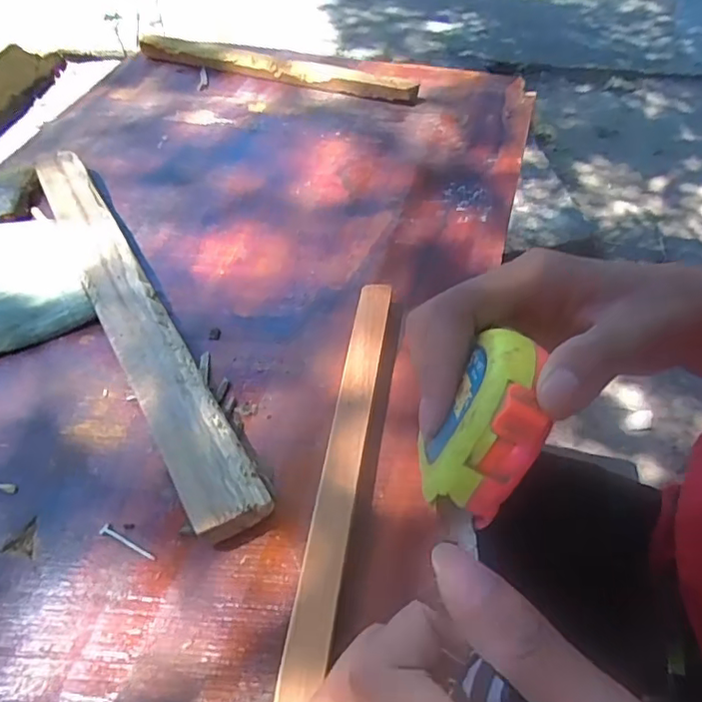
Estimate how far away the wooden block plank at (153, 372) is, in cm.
33.6
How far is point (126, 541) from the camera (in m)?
0.26
